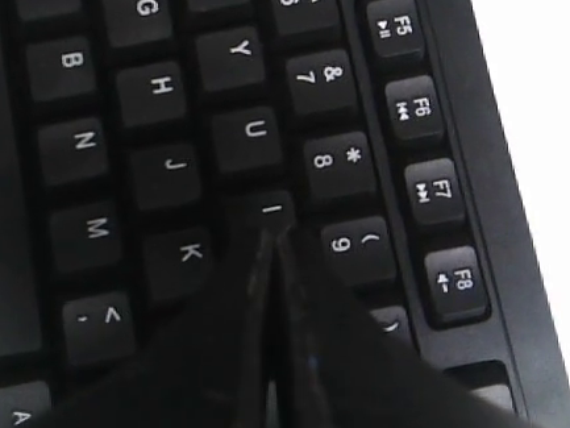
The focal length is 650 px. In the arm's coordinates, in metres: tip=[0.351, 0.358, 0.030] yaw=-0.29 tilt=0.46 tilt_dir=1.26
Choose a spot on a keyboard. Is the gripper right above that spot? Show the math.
Keyboard: pixel (136, 50)
Where the gripper would land: (269, 296)
Error right in the image ≈ -0.032 m
Error up in the image ≈ 0.053 m
Image right, in the arm's axes = (cos(yaw), sin(yaw)) = (cos(-0.29), sin(-0.29)) = (0.958, -0.286)
Image up, in the arm's axes = (-sin(yaw), cos(yaw)) = (0.286, 0.958)
Move = error right × image right + error up × image up = -0.032 × (0.958, -0.286) + 0.053 × (0.286, 0.958) = (-0.015, 0.060) m
New position = tip + move = (0.351, 0.358) + (-0.015, 0.060) = (0.336, 0.418) m
Length of the move = √((-0.015)² + 0.060²) = 0.062 m
Lined up (within 0.02 m)? 0.062 ≥ 0.02, so no
